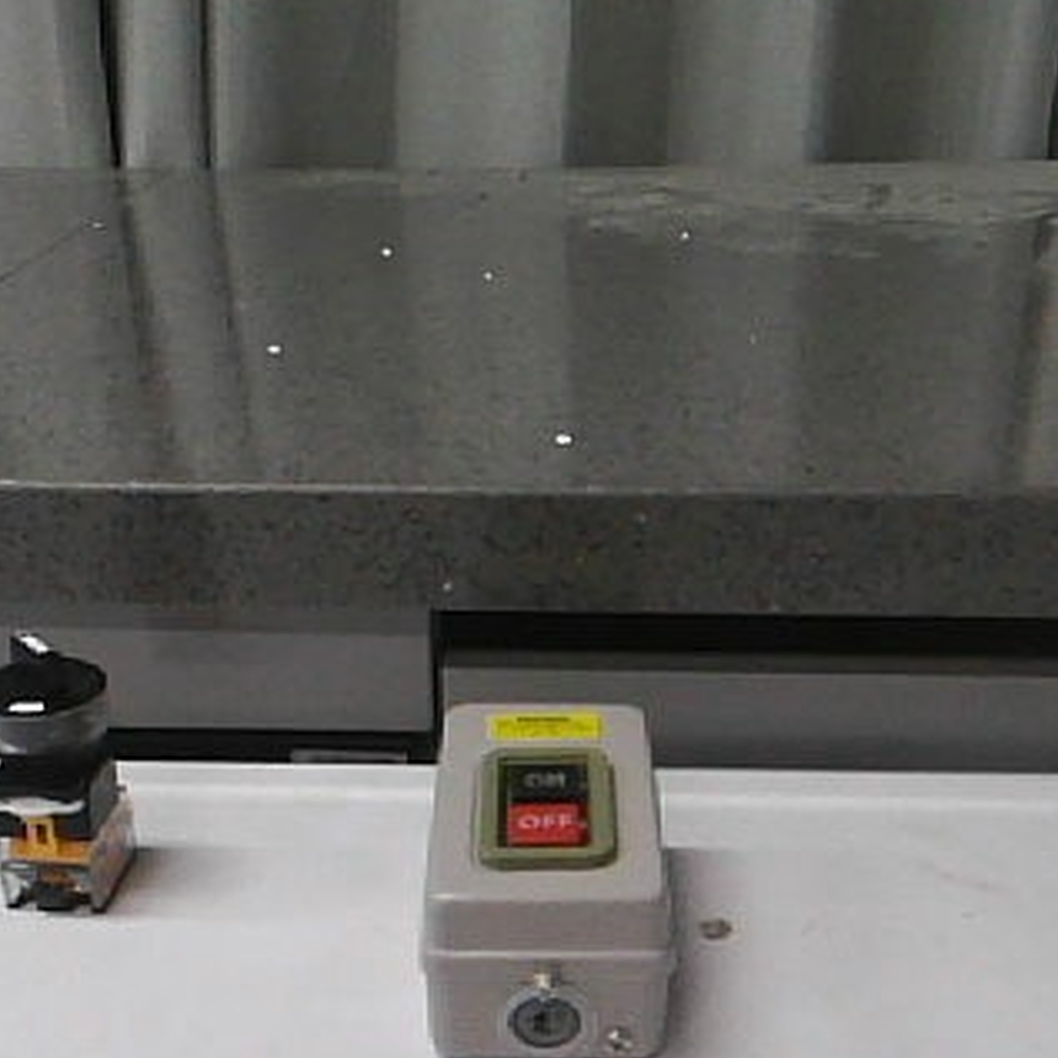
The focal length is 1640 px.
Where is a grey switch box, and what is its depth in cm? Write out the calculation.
Pixel: (545, 879)
Edge pixels: (428, 884), (665, 884)
Span in the image = 665 - 428 = 237 px
Physical span: about 5.4 cm
Distance = focal length * physical span / span in the image = 1640 * 5.4 / 237 = 37.4 cm
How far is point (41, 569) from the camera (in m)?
0.498
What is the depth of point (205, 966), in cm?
43.3
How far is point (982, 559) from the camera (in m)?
0.472
